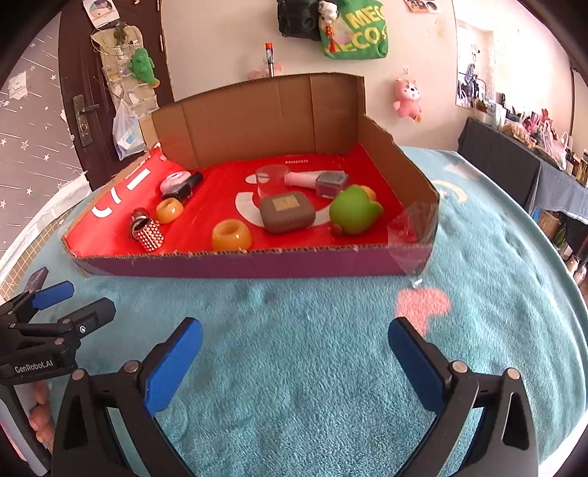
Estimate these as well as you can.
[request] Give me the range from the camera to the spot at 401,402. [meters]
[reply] I'd estimate 0.096 meters.
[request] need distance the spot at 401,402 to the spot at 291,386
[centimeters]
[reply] My estimate is 6.4 centimeters.
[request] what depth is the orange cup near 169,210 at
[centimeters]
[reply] 23.6 centimeters from the camera.
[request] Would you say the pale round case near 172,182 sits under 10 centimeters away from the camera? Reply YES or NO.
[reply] NO
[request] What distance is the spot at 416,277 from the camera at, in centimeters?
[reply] Its depth is about 15.8 centimeters.
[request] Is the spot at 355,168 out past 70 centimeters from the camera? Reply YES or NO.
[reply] NO
